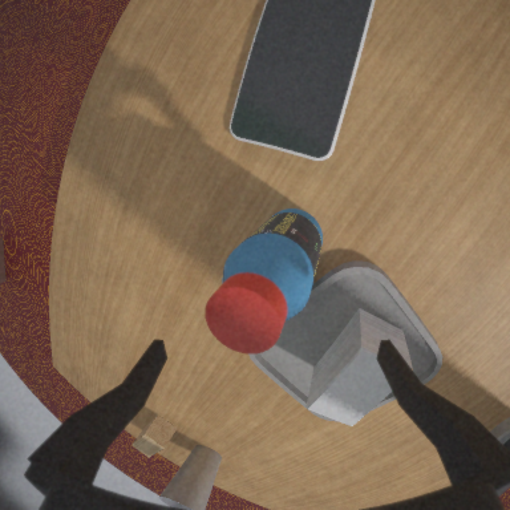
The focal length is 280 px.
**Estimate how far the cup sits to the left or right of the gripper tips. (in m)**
0.111 to the left

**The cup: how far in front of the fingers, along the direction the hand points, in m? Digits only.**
0.095

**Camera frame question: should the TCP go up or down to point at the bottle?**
up

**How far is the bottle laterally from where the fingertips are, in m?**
0.002 to the left

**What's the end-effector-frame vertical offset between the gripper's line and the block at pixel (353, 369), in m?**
0.057 down

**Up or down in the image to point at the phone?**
up

